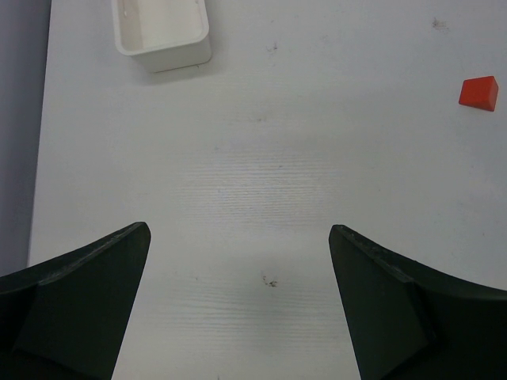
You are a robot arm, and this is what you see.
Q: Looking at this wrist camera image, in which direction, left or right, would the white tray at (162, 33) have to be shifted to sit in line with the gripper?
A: right
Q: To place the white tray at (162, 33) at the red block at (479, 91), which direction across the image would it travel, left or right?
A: right
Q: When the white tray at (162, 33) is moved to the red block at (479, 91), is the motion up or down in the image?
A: down
